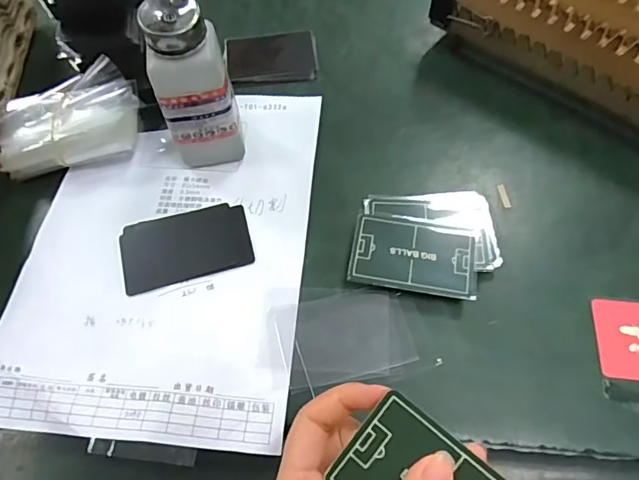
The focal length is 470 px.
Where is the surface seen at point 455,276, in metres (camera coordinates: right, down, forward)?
(0.094, 0.025, 0.328)

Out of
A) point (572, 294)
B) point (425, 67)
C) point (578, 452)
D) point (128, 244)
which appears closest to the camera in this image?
point (578, 452)

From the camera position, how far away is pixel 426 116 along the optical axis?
413 mm

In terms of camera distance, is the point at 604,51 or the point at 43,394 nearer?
the point at 43,394

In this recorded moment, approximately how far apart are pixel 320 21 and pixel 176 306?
0.323m

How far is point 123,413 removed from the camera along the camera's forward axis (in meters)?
0.302

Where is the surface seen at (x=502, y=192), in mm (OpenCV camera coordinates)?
(145, -38, 376)

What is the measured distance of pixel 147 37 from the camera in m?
0.305

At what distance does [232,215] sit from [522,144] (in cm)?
24.6

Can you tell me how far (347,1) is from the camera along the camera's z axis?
0.496m

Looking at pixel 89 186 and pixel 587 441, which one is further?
pixel 89 186

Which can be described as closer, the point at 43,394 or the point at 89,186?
the point at 43,394

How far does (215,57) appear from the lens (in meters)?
0.325

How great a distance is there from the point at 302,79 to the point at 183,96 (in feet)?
0.464

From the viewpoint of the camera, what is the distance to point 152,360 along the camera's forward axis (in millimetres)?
321

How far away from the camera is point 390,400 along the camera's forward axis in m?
0.219

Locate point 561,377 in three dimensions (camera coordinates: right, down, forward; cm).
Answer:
(15.7, 9.0, 30.8)

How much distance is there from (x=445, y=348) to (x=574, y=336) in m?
0.087

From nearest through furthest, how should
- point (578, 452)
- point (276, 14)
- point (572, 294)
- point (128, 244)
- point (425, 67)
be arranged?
point (578, 452) < point (572, 294) < point (128, 244) < point (425, 67) < point (276, 14)

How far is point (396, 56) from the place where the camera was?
17.76 inches

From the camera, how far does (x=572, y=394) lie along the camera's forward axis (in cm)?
30.4

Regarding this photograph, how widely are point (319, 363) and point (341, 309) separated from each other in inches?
1.59

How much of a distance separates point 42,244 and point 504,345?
1.145 ft
